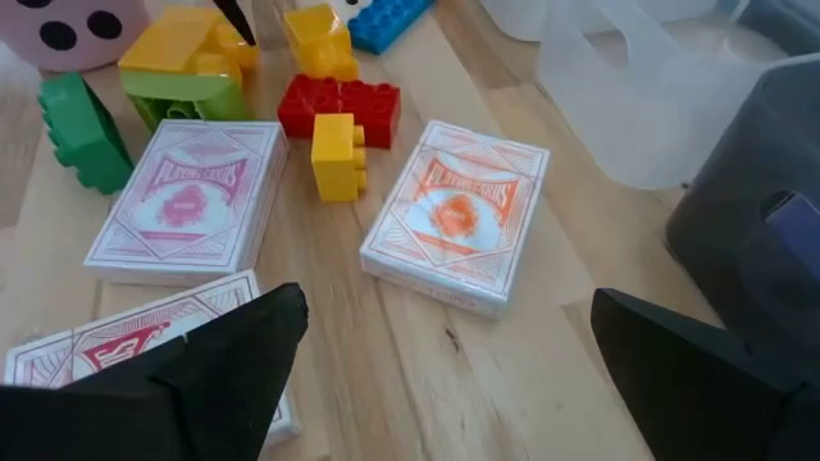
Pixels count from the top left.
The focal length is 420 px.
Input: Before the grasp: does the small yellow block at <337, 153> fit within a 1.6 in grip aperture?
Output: yep
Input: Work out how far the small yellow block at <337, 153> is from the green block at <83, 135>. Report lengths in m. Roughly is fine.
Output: In the real scene, the small yellow block at <337, 153> and the green block at <83, 135> are separated by 0.12 m, point to point.
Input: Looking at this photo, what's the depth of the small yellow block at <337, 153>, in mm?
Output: Looking through the camera, the small yellow block at <337, 153> is about 195 mm away.
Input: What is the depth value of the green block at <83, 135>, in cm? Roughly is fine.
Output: In this image, the depth of the green block at <83, 135> is roughly 20 cm.
